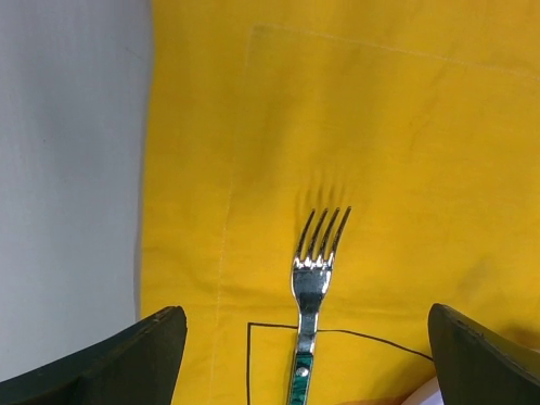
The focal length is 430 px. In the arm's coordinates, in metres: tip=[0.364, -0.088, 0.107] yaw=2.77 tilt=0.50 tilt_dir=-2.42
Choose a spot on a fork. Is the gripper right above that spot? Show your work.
Fork: at (312, 270)
Spot straight below the gripper: (266, 229)
Offset right in the picture: about 0.025 m
Offset up in the picture: about -0.028 m
Picture right, in the arm's axes = (cos(yaw), sin(yaw)) = (cos(2.77), sin(2.77)) = (-0.932, 0.363)
Picture up, in the arm's axes = (-sin(yaw), cos(yaw)) = (-0.363, -0.932)
Move = offset right * picture right + offset up * picture up = 0.025 * (-0.932, 0.363) + (-0.028) * (-0.363, -0.932) = (-0.013, 0.035) m
New position = tip + move = (0.364, -0.088) + (-0.013, 0.035) = (0.351, -0.053) m
Length of the move = sqrt((-0.013)^2 + 0.035^2) = 0.037 m
Lined up (within 0.02 m)? 0.037 >= 0.02, so no
